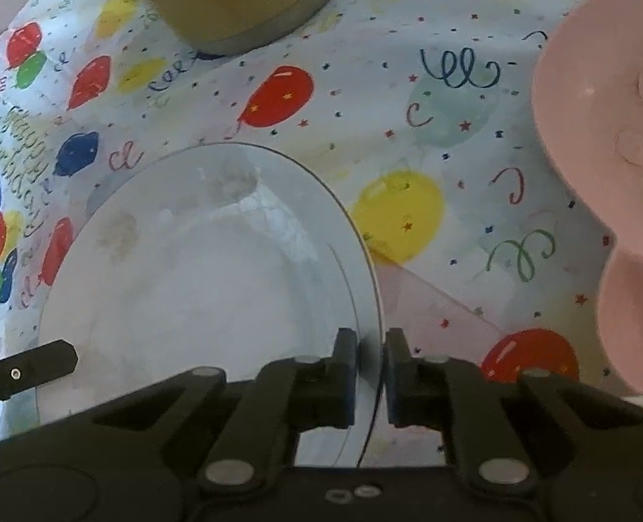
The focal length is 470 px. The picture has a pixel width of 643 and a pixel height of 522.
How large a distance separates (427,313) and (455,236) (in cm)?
3.6

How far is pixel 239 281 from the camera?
0.191 m

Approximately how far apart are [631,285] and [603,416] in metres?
0.107

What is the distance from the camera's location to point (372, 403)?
0.140 m

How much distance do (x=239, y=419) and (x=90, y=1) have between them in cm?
42.5

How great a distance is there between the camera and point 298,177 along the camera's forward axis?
17.2 cm

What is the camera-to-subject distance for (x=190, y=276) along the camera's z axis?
0.202 metres

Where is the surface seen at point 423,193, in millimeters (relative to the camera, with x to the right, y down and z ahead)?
(47, -31, 209)

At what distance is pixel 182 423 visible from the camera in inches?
2.82

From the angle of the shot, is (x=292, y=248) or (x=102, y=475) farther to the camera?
(x=292, y=248)

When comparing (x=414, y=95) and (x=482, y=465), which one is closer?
(x=482, y=465)

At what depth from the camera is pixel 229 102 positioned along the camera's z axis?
0.852 ft

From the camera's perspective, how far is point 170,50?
0.311m

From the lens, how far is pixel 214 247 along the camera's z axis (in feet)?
0.650

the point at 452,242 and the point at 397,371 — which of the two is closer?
the point at 397,371

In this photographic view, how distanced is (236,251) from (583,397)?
14.9cm

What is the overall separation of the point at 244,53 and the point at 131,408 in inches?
10.13

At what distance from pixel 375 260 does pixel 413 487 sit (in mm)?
157

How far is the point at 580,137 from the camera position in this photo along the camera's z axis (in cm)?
17.0

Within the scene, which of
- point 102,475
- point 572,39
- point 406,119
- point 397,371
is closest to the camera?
point 102,475

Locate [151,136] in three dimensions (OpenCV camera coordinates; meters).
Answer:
(-0.113, -0.080, 0.284)

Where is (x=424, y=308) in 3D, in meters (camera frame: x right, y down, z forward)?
(0.044, 0.020, 0.195)

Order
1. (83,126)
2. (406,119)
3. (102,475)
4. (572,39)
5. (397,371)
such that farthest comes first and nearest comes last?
(83,126) > (406,119) > (572,39) > (397,371) > (102,475)
